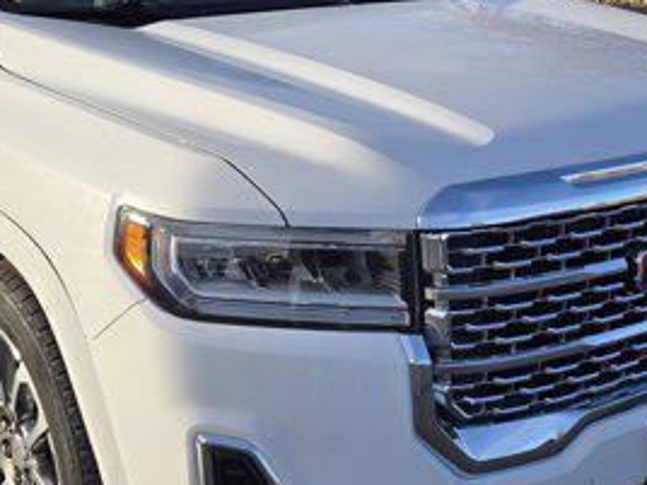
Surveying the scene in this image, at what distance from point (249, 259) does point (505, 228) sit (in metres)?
0.45

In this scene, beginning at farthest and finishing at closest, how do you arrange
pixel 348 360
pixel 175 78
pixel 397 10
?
pixel 397 10 > pixel 175 78 > pixel 348 360

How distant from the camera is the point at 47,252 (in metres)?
2.16

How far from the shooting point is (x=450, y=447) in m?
1.95

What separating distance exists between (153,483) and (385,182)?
2.28 ft

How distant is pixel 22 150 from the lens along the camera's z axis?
2.30 m

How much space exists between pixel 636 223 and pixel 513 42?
2.63 ft

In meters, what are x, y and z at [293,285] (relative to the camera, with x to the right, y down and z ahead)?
(-0.05, 0.08, 1.92)

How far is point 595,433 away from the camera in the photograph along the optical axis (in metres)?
2.11

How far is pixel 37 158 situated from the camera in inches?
88.5

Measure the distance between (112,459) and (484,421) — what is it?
0.70 metres

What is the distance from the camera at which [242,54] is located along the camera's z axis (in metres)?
2.57

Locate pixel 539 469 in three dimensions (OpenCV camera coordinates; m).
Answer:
(0.39, 0.41, 2.03)

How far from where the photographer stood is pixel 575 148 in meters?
2.05

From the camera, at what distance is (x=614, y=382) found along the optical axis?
219 centimetres

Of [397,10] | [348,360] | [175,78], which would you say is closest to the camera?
[348,360]

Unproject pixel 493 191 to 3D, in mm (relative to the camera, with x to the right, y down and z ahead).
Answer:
(296, -89, 1931)

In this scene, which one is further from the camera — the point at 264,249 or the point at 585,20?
the point at 585,20

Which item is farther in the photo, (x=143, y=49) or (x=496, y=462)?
(x=143, y=49)

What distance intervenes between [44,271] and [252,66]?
26.7 inches

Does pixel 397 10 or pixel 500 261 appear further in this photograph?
pixel 397 10

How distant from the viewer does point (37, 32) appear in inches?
104

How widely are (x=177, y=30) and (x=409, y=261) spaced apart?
3.84 feet
